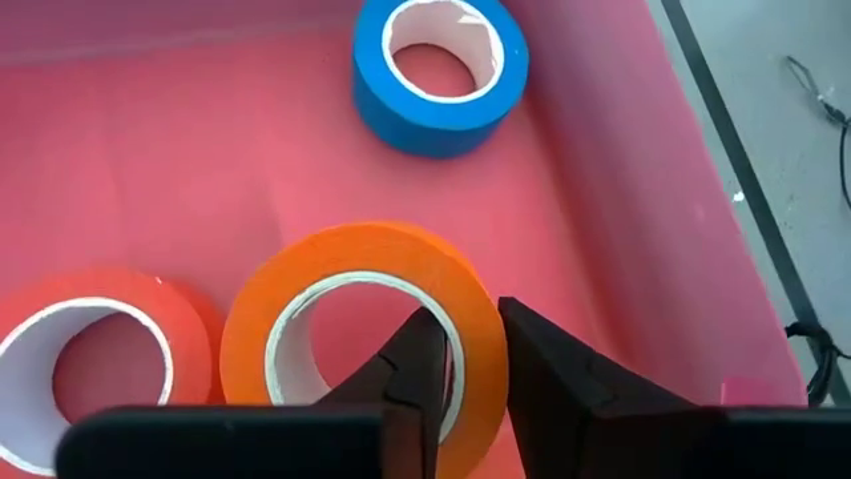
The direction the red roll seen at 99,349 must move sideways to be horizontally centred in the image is right.
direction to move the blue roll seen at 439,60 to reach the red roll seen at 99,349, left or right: left
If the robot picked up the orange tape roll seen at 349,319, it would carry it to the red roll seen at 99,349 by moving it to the left in the frame.
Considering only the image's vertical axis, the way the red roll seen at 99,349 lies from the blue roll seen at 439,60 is down.
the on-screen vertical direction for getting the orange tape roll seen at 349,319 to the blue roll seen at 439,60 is up
